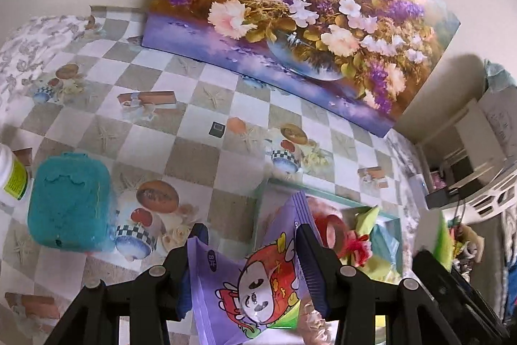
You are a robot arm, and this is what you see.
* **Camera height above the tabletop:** 26.5 centimetres
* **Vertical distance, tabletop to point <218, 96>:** 0.0 centimetres
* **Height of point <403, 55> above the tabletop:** 19.6 centimetres
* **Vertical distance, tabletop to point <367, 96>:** 7.1 centimetres
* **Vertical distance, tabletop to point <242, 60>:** 2.8 centimetres
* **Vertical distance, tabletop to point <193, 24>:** 6.6 centimetres
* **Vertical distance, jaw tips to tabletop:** 14.0 centimetres
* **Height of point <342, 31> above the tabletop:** 16.0 centimetres
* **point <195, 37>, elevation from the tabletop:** 4.2 centimetres
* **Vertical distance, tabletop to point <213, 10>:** 10.0 centimetres
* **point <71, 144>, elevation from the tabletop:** 0.0 centimetres
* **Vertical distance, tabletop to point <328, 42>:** 12.7 centimetres
